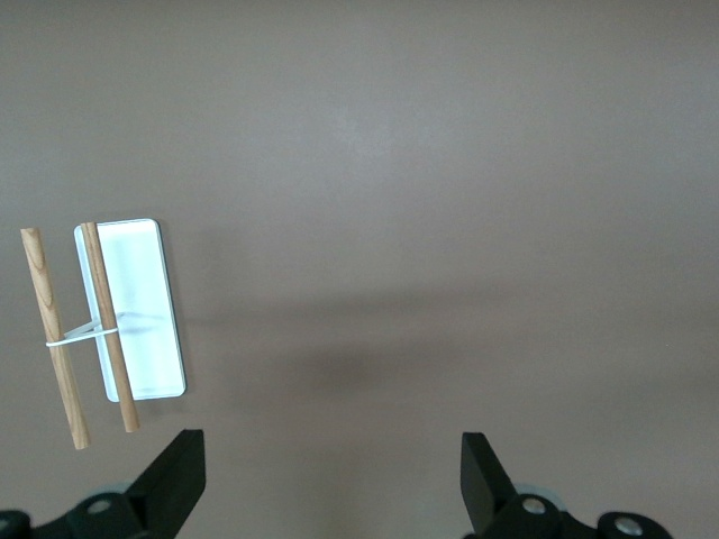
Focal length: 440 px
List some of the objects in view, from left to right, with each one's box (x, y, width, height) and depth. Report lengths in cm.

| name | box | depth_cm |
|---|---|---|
| wooden stick | [21, 228, 69, 221] | 42.8 |
| white rubber band | [46, 321, 72, 26] | 48.2 |
| white rectangular plate | [74, 219, 111, 183] | 55.9 |
| wooden stick | [81, 222, 58, 210] | 46.3 |

